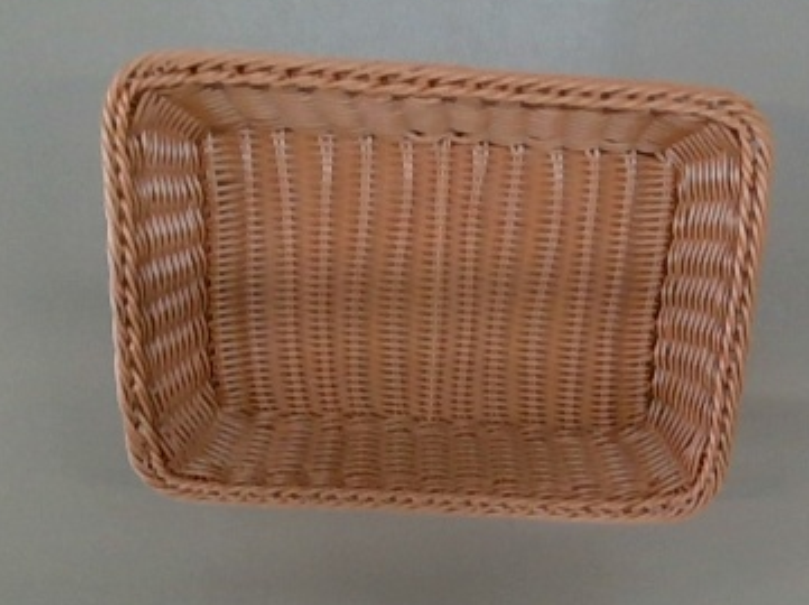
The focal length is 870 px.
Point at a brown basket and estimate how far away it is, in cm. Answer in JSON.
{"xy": [435, 281], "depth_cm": 52.1}
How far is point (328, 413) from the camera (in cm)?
54.3
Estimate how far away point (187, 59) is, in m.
0.426
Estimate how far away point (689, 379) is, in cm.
51.4
